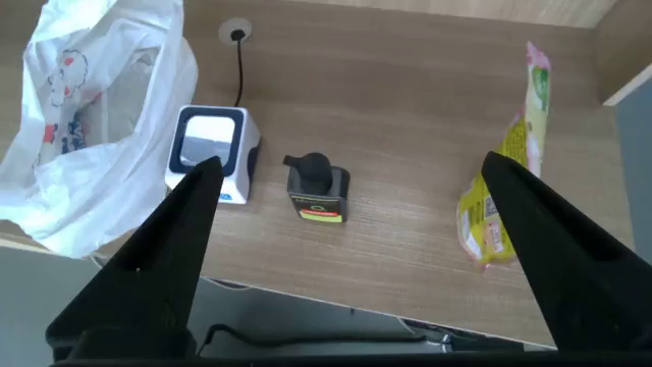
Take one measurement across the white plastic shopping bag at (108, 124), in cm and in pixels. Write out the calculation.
Real span ≈ 21.4 cm
Endpoints: (21, 106), (172, 138)
Apparent span = √((172 − 21)² + (138 − 106)²) = 154 px
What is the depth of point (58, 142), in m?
0.474
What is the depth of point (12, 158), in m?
0.434
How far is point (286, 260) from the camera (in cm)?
42.7
